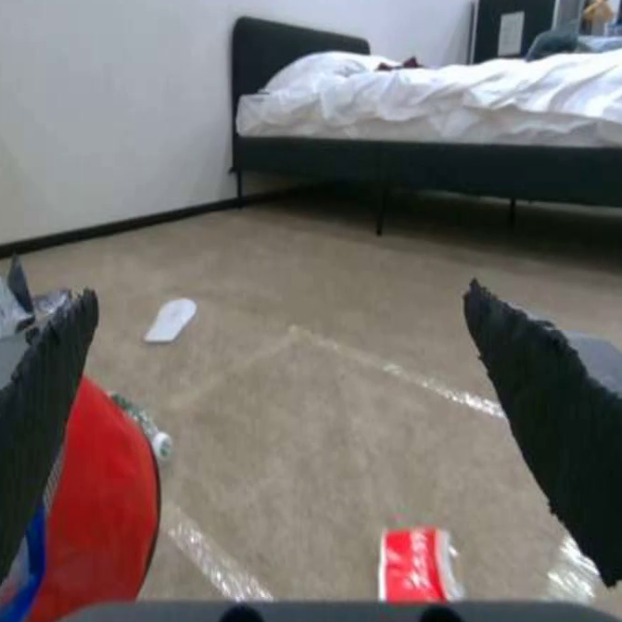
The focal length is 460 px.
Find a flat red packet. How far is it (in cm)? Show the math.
Location: (417, 562)
Edge pixels: (378, 564), (451, 564)
Span in pixels = 451 - 378 = 73 px
Real span: about 8.5 cm
Depth = focal length * real span / span in pixels = 460 * 8.5 / 73 = 53.6 cm
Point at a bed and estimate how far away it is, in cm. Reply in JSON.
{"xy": [470, 112], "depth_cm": 174.4}
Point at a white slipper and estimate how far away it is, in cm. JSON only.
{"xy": [170, 321], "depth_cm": 130.3}
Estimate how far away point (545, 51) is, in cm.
181.5
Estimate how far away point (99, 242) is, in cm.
216.4
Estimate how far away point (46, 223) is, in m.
2.070
